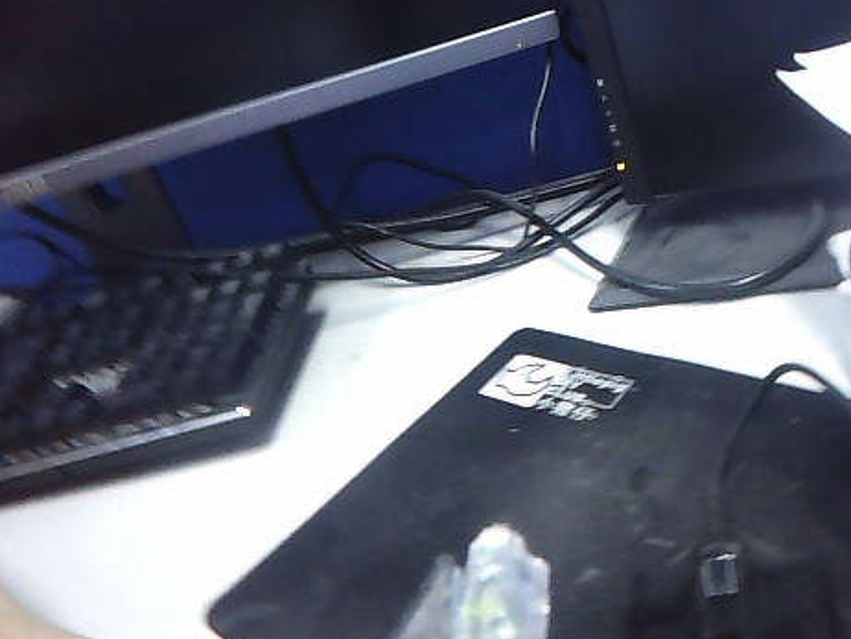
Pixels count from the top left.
> Is the black keyboard at column 144, row 372 leftward or rightward of the gripper?
left
> How far must you still advance to be level with the black keyboard at column 144, row 372?
approximately 27.1 centimeters
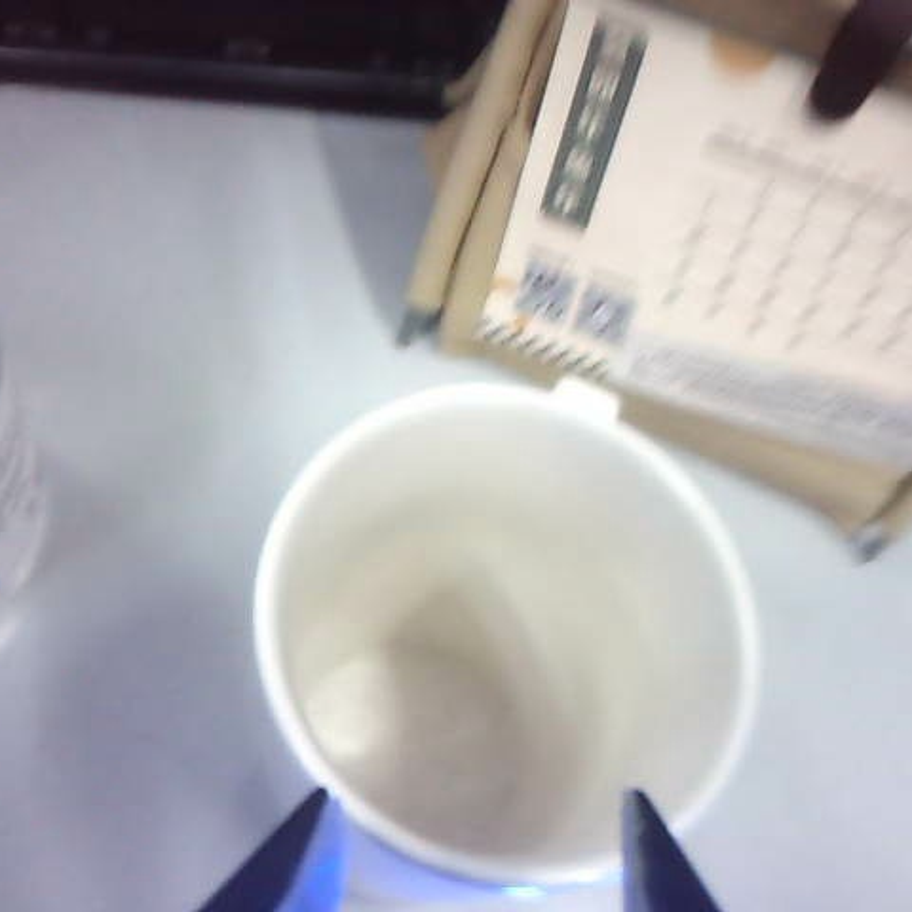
> How far must you still advance to be level with the white ceramic cup at column 506, row 637?
approximately 11.1 centimeters
